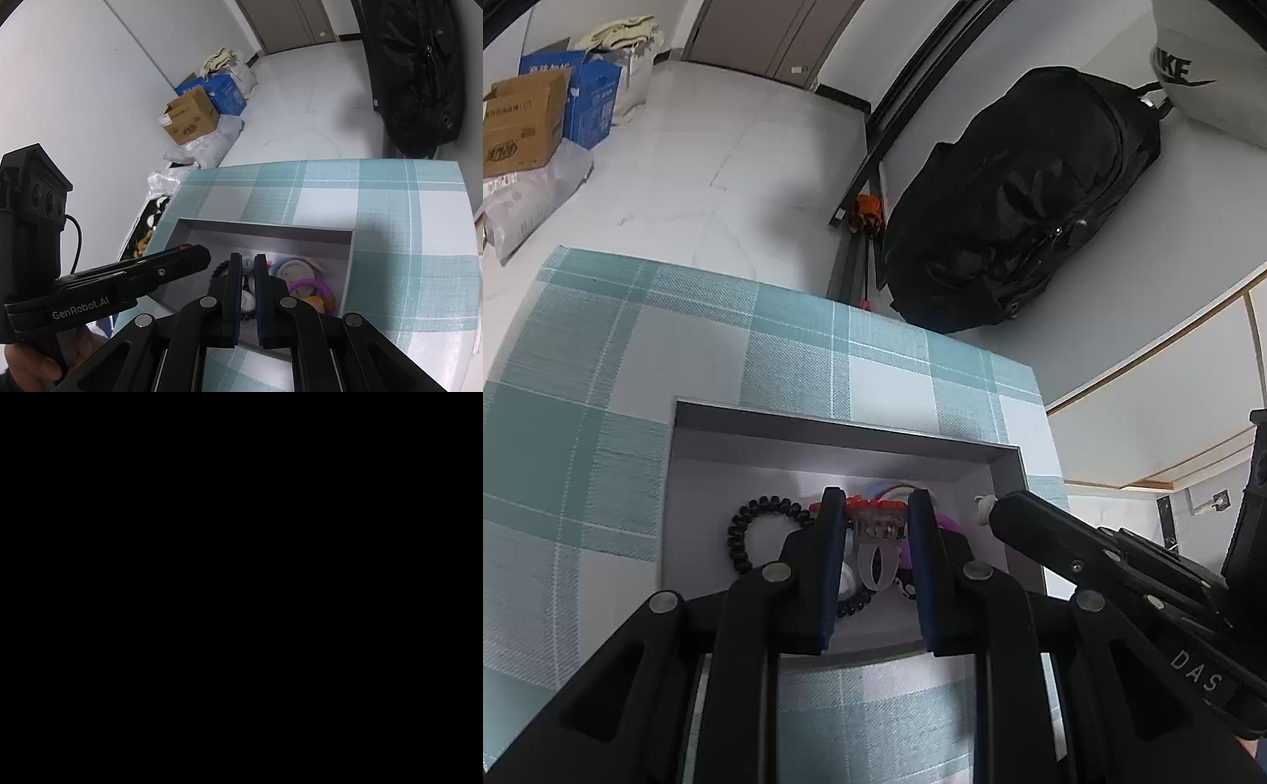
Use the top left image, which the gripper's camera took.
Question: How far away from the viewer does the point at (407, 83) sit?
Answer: Close to 22.2 centimeters.

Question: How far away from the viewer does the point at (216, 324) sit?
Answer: Close to 6.9 centimeters.

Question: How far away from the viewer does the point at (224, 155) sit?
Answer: Close to 111.7 centimeters.

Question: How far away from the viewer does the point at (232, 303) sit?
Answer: Close to 7.8 centimeters.

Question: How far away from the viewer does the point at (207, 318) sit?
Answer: Close to 7.0 centimeters.

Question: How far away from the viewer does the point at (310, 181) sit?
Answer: Close to 25.5 centimeters.

